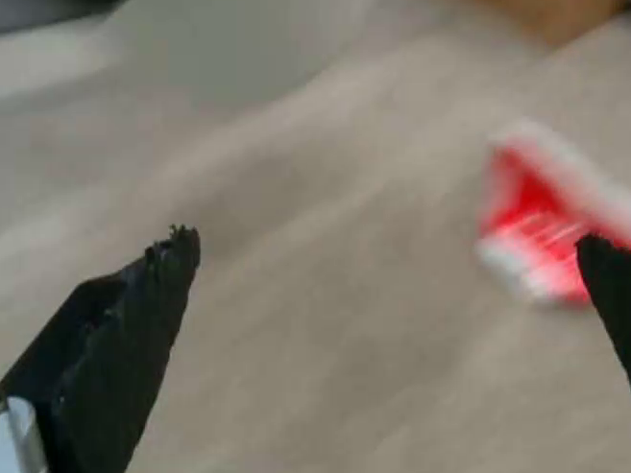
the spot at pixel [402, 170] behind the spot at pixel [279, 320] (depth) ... 125 mm
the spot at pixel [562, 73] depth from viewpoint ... 655 mm
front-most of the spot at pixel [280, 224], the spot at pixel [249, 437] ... The spot at pixel [249, 437]
